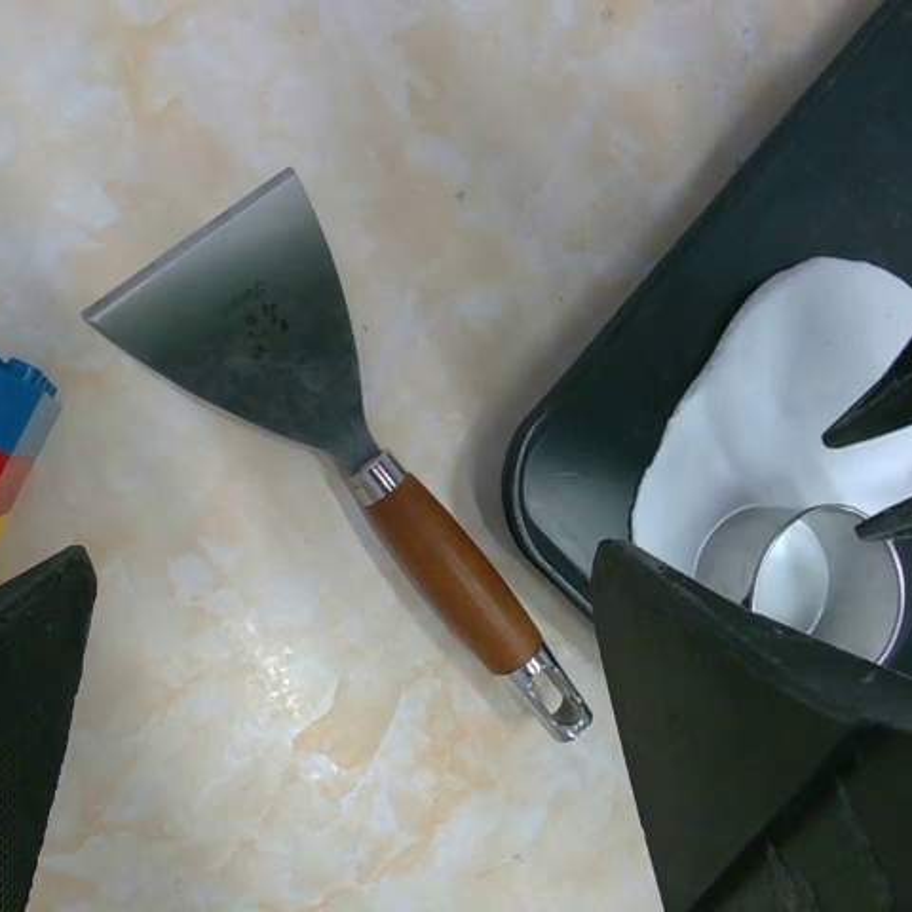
Input: An instruction says 'move ___ from the white dough to reach the scraper' in the camera's view. Which word would make it wrong, left or right?
Output: right
Input: To close the gap between the white dough and the wooden handle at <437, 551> by moving only the white dough, which way should the arm slide it in the image, right or left?
Output: left
Input: Seen from the wrist camera, should the robot steer its gripper left or right to approach the scraper?
Output: left
Input: To move the tray at <835, 194> farther from the middle of the picture, which way would it have to go, right or left?
Output: right
